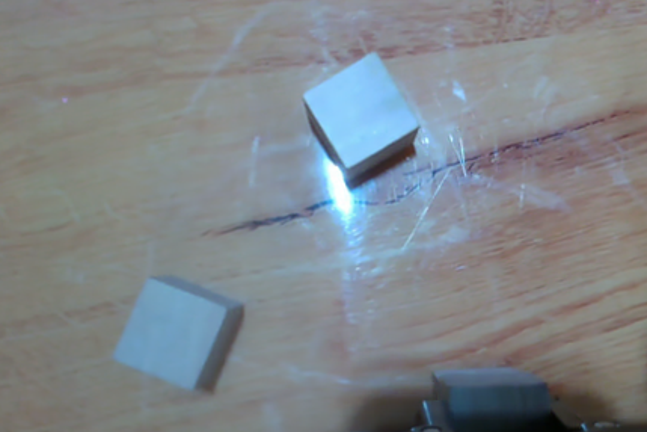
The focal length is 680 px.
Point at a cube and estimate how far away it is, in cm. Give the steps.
Position in the image: (364, 121)
Endpoints: (322, 141), (401, 94)
Size in pixels = √((401 - 322)² + (141 - 94)²) = 92 px
Physical size ≈ 3.1 cm
Distance = focal length × physical size / size in pixels = 680 × 3.1 / 92 = 22.9 cm
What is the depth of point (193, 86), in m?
0.262
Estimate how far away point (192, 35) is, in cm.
26.2
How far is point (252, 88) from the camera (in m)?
0.262
